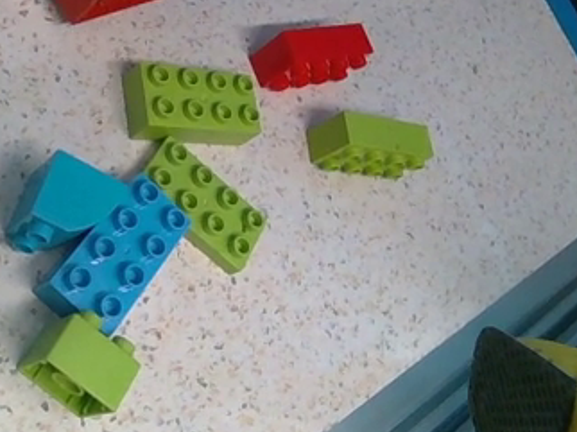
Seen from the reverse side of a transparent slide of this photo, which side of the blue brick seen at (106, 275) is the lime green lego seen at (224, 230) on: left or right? left
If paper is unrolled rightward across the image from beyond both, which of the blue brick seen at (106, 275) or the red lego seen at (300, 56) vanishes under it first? the blue brick
